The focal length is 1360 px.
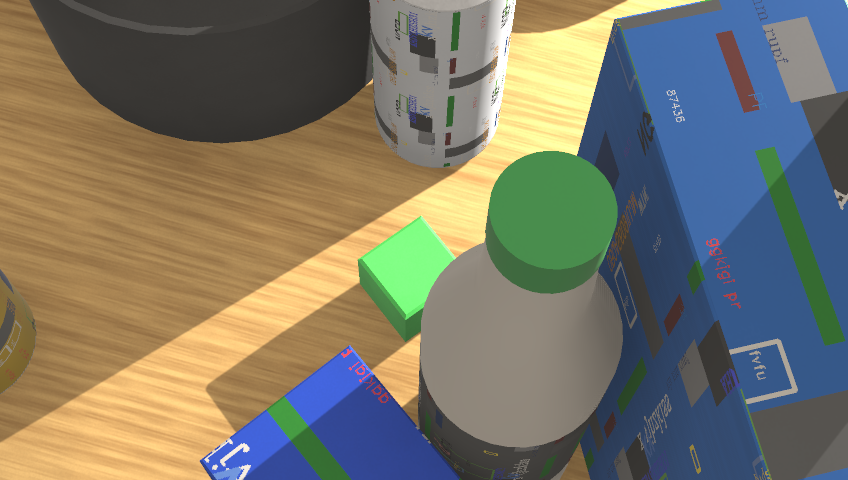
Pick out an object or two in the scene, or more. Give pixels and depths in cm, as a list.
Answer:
- cube (404, 274): 52.4 cm

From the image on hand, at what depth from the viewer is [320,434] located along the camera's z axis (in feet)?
1.497

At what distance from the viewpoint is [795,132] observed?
0.338 metres

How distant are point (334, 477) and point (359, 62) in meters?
0.189

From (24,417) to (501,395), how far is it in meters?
0.235

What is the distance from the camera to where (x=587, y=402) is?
394 millimetres

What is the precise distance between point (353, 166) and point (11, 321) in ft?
0.503

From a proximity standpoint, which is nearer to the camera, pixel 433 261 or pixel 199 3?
pixel 433 261

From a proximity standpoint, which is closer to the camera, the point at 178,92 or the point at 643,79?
the point at 643,79

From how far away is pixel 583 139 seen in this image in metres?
0.414

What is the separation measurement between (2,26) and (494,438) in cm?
31.8

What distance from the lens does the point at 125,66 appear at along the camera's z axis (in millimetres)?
522

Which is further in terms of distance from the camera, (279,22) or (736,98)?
(279,22)

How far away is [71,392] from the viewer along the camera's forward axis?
21.15 inches

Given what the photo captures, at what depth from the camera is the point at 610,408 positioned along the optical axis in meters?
0.460

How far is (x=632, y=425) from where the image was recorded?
43.2 centimetres

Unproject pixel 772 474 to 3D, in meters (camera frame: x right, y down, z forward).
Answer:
(0.078, 0.053, 0.307)

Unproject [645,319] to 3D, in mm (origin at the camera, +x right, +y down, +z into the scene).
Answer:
(63, 23, 386)
